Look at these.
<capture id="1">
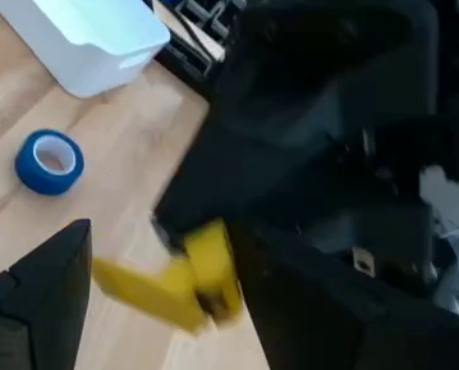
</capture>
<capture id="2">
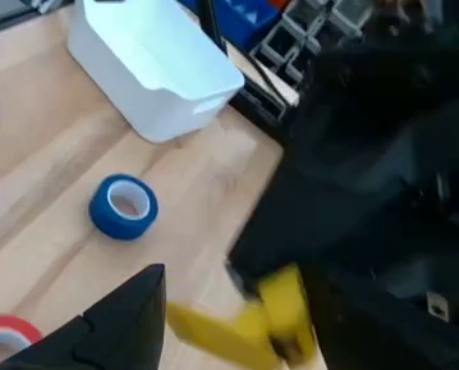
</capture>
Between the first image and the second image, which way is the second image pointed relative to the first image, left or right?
left

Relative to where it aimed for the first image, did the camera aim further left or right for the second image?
left

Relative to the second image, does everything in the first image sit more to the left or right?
left

